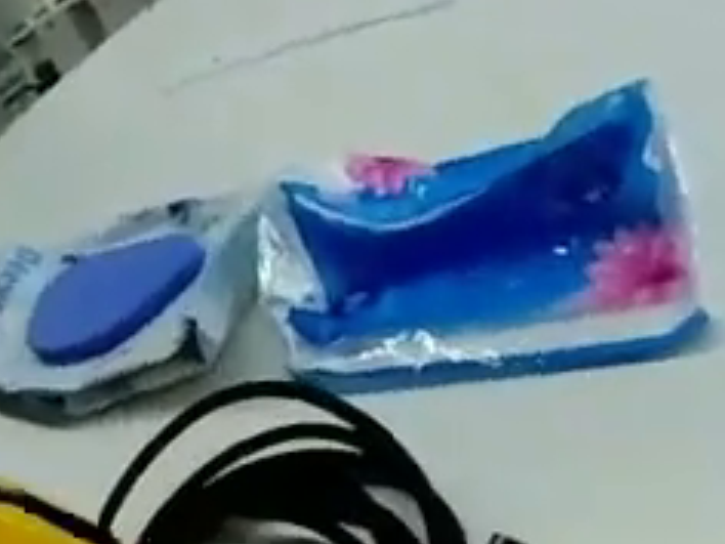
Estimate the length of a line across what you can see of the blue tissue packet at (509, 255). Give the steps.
Physical size ≈ 13.0 cm
Opposite edges: (275, 318), (682, 210)
Size in pixels = √((682 − 275)² + (318 − 210)²) = 421 px
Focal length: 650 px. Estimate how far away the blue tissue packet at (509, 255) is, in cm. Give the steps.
Distance = focal length × physical size / size in pixels = 650 × 13.0 / 421 = 20.1 cm
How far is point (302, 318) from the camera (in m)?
0.204
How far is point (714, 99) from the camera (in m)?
0.225
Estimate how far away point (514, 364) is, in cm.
17.5
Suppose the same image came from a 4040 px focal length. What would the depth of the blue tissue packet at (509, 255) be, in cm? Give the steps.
Distance = focal length × physical size / size in pixels = 4040 × 13.0 / 421 = 124.8 cm
